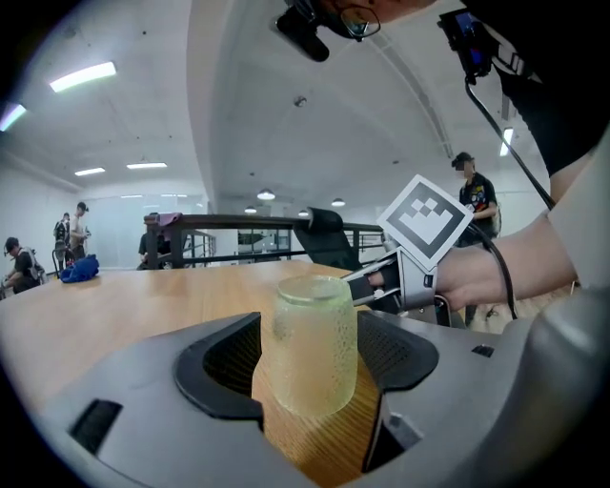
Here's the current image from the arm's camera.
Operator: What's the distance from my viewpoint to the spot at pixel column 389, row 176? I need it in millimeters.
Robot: ~4527 mm
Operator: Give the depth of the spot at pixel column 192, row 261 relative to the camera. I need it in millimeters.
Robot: ~668 mm
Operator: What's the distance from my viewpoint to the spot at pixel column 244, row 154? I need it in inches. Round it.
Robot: ~132 in
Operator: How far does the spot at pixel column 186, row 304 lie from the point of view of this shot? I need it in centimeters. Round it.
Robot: ~24 cm
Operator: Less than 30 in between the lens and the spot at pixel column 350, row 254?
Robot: No
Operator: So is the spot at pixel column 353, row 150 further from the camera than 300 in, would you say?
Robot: No
